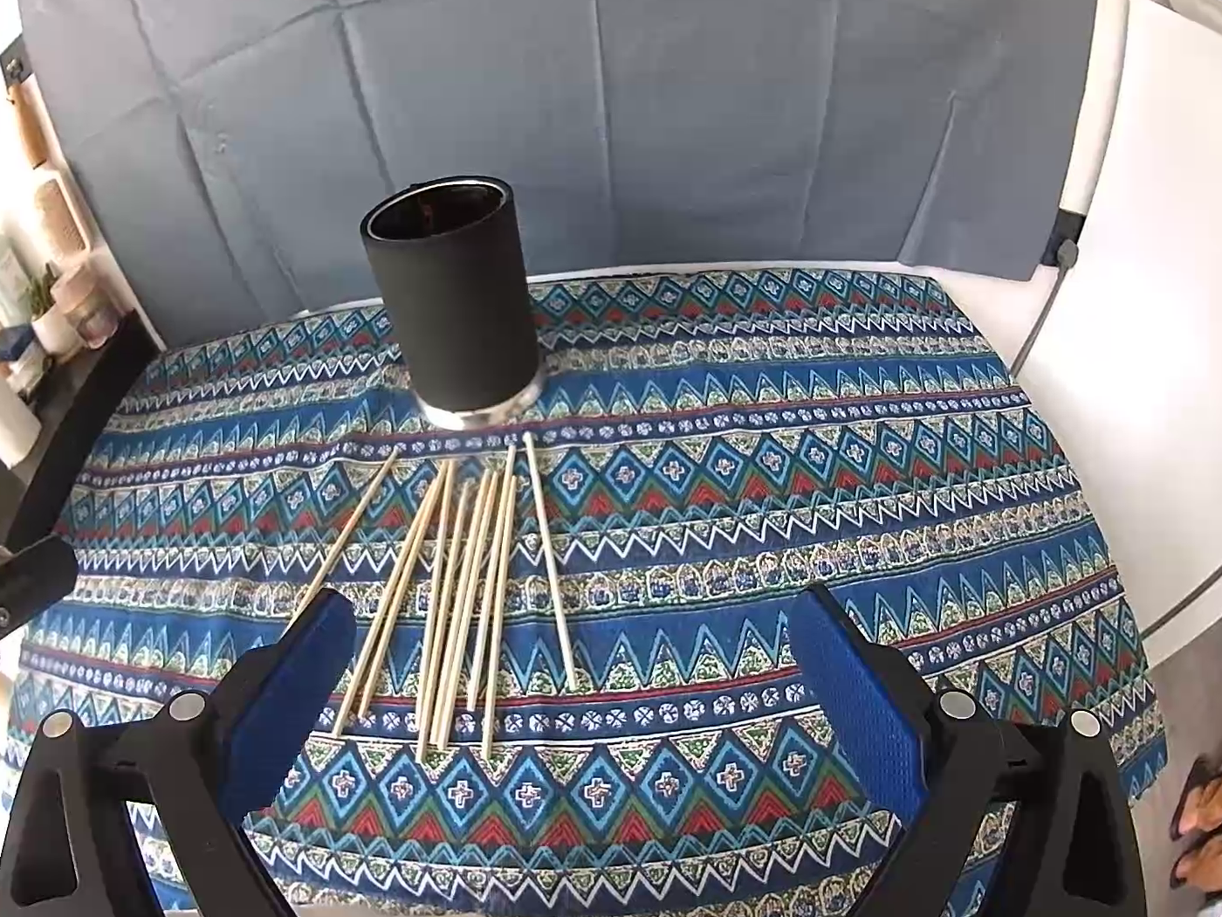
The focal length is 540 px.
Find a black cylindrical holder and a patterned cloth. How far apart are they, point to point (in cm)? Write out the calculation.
Black cylindrical holder: pixel (442, 245), depth ≈ 31.1 cm
Patterned cloth: pixel (670, 824), depth ≈ 22.7 cm
Gap across the image ≈ 34.8 cm
Depth gap = 31.1 - 22.7 = 8.4 cm
Total distance = sqrt(gap across the image^2 + depth gap^2) = sqrt(34.8^2 + 8.4^2) = 35.8 cm
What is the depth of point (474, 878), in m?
0.213
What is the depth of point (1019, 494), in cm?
32.6
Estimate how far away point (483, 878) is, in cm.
21.3
